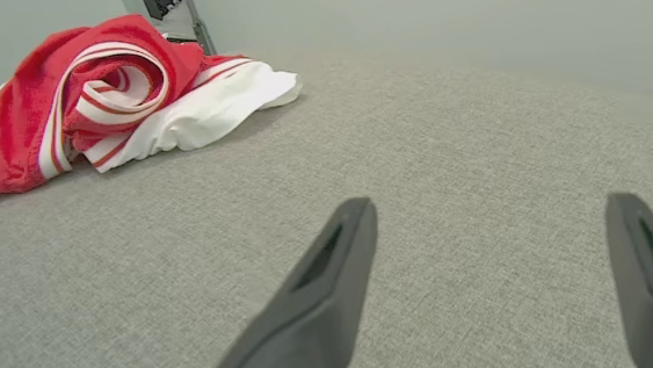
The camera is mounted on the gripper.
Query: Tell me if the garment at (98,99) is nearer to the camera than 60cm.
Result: yes
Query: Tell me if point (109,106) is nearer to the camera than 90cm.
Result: yes
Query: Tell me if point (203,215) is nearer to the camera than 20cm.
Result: no
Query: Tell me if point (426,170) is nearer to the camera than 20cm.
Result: no
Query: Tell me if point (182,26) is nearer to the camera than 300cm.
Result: yes
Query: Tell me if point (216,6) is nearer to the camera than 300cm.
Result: yes
